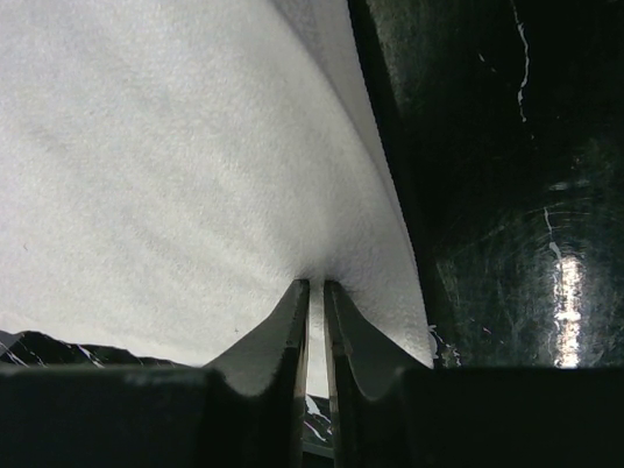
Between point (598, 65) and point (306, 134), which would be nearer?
point (598, 65)

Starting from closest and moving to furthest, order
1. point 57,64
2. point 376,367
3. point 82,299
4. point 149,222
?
point 376,367
point 57,64
point 149,222
point 82,299

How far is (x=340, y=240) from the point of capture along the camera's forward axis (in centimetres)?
13.5

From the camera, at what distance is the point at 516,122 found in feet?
0.308

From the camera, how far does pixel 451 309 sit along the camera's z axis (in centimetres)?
13.5

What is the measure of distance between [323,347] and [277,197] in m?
0.066

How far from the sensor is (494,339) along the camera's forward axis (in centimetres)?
13.6

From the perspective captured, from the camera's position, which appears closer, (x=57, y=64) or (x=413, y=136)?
(x=413, y=136)

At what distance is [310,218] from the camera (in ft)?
0.441

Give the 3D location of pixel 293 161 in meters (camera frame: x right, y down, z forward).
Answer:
(-0.005, -0.020, 0.123)

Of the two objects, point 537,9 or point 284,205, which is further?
point 284,205

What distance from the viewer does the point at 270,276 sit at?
155mm

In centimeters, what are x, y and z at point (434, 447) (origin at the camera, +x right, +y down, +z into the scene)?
(1.1, 1.8, 3.9)

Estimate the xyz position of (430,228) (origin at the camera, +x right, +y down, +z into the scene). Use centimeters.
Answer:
(3.1, -0.1, 12.0)

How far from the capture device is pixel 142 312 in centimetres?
20.7

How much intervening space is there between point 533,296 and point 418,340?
42 millimetres

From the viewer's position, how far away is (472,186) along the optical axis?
4.22 inches

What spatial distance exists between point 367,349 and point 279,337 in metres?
0.021

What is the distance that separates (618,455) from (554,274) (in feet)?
0.302

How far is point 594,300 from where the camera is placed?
0.113m

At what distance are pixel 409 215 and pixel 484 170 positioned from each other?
24 mm

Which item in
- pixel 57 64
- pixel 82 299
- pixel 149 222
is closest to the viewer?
pixel 57 64

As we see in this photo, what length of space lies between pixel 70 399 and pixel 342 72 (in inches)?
3.40
